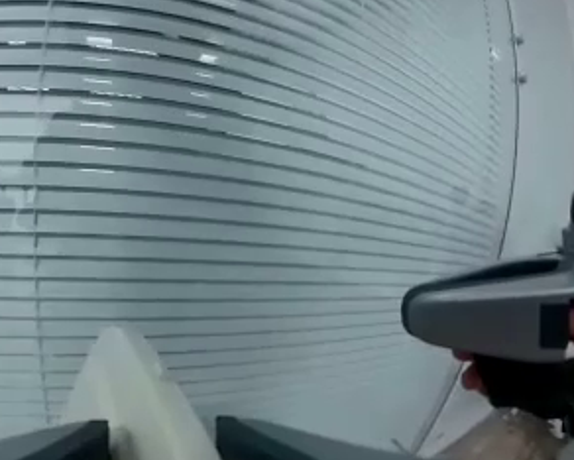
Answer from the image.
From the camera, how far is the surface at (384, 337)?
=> The surface at (384, 337) sits about 512 millimeters away.
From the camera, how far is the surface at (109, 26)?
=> The surface at (109, 26) sits about 202 millimeters away.
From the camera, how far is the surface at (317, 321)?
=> The surface at (317, 321) sits about 407 millimeters away.
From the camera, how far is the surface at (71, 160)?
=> The surface at (71, 160) sits about 204 millimeters away.
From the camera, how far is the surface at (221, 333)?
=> The surface at (221, 333) sits about 322 millimeters away.
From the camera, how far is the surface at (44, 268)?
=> The surface at (44, 268) sits about 200 millimeters away.
